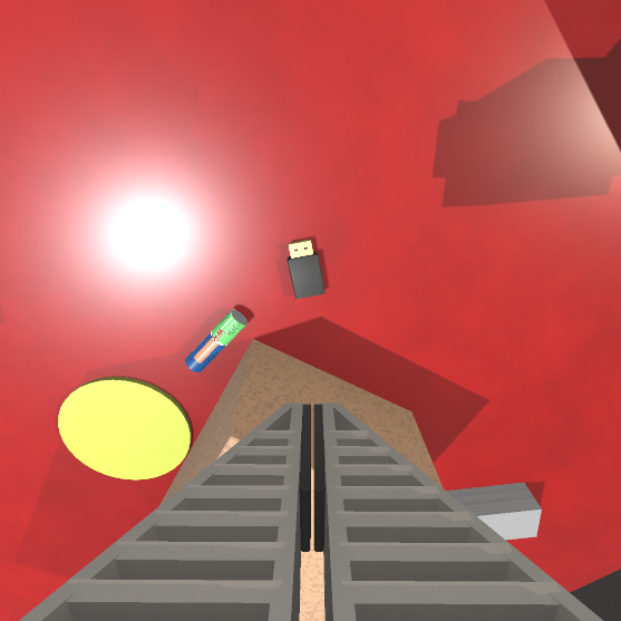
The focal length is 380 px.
Question: The block @ 503,508 is how far from the camera?
A) 12.3 inches
B) 3.7 inches
C) 6.7 inches
D) 22.4 inches
Answer: A

Question: Can you see whether the battery @ 215,340 or the coaster @ 125,428 is farther from the camera?
A) the battery
B) the coaster
Answer: B

Question: What is the depth value of the plug @ 304,270?
A) 2.5 inches
B) 9.4 inches
C) 4.9 inches
Answer: B

Question: I'd like to know the distance between the plug @ 304,270 and the coaster @ 125,428.
A) 7.4 inches
B) 3.6 inches
C) 15.1 inches
Answer: A

Question: Is it more than 20 inches from the camera to the surface at 42,382?
A) No
B) Yes
Answer: A

